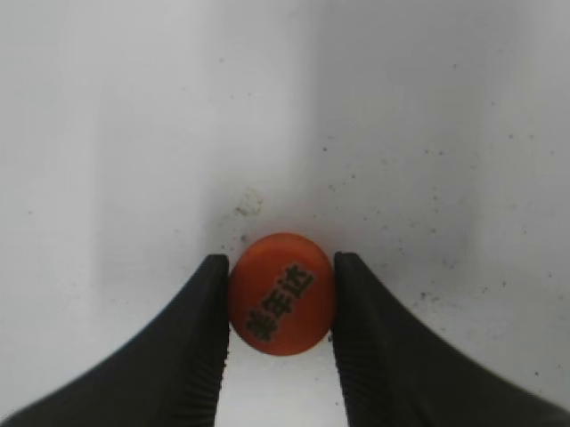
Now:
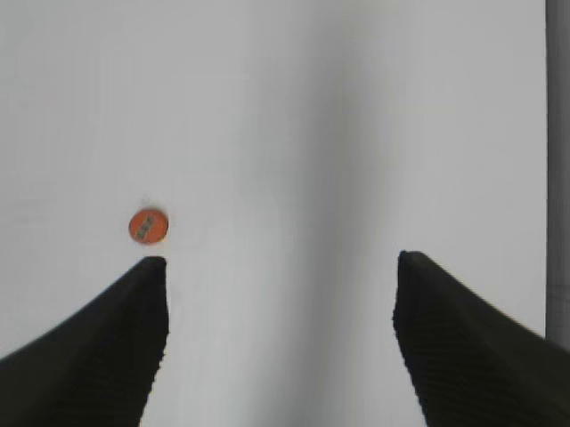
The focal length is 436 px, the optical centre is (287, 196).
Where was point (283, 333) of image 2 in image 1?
out of view
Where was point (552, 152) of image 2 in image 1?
out of view
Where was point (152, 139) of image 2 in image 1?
[244, 15]
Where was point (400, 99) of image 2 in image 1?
out of view
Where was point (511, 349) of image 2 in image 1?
on the gripper
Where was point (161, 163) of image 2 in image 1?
[275, 93]
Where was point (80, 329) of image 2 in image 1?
on the gripper
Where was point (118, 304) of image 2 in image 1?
on the gripper
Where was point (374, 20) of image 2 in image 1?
out of view
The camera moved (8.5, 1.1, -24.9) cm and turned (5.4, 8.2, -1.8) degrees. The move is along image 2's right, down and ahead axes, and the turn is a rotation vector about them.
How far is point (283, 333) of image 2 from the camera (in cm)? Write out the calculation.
Same point in image 1: out of view, so can't triangulate
Depth by eye ~ 36.8 cm
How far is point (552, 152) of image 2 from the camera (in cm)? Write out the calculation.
Same point in image 1: out of view, so can't triangulate
Depth by eye ~ 37.3 cm
